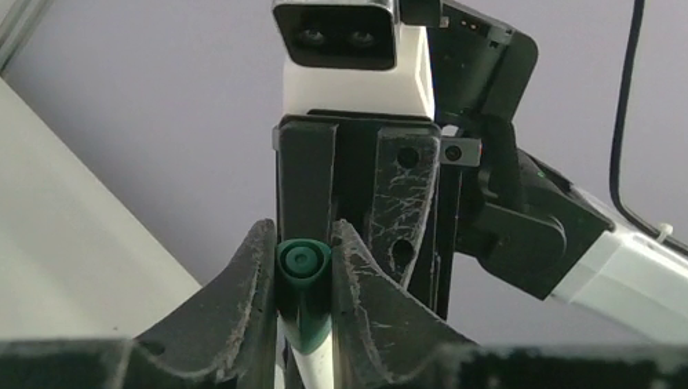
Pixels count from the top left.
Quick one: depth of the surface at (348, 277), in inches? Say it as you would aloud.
four inches
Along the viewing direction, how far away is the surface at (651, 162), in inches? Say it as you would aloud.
twenty-seven inches
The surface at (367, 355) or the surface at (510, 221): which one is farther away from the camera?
the surface at (510, 221)
